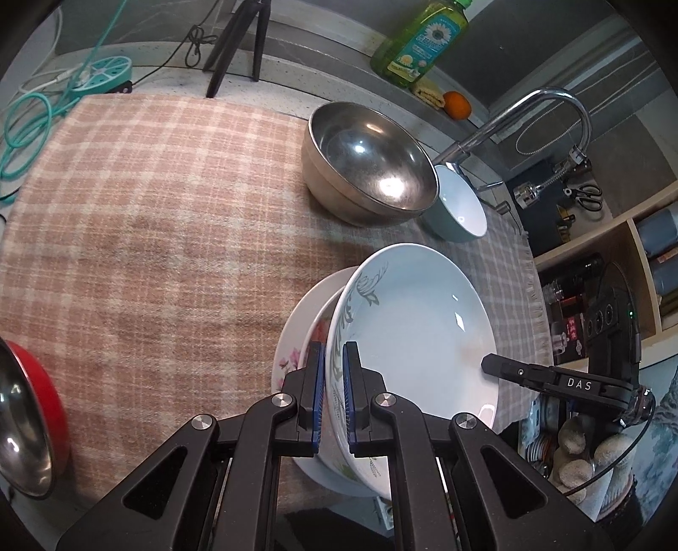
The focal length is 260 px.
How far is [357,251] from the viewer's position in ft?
0.85

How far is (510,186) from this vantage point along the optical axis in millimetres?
623

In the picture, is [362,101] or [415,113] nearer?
[362,101]

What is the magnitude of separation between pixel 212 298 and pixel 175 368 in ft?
0.20

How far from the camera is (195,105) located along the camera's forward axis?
22.3 centimetres

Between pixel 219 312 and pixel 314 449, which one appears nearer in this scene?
pixel 314 449

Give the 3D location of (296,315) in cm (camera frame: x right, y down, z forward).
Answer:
(-2.6, 2.3, 18.0)

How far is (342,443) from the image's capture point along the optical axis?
4.09 inches

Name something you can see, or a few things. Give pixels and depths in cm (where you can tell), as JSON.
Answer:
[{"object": "larger white plate", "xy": [296, 313], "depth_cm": 18.1}, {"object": "red-rimmed steel bowl", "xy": [26, 420]}, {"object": "checked cloth", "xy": [148, 219], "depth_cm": 16.8}, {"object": "light blue bowl", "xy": [460, 206], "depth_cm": 33.1}, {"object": "pink-flowered plate", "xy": [285, 365]}, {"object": "green soap bottle", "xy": [419, 40]}]

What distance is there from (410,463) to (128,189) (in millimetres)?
260

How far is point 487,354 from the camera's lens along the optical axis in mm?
202

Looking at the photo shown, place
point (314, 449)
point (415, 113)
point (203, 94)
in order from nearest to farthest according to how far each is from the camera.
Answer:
point (314, 449) → point (203, 94) → point (415, 113)

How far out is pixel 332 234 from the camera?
250mm

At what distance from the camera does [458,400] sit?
186 millimetres

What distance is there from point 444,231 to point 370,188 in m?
0.11

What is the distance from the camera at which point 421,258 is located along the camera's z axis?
0.604 ft

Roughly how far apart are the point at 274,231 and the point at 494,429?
414 millimetres

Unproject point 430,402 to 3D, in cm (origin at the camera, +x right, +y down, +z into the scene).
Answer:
(7.4, 9.3, 17.6)
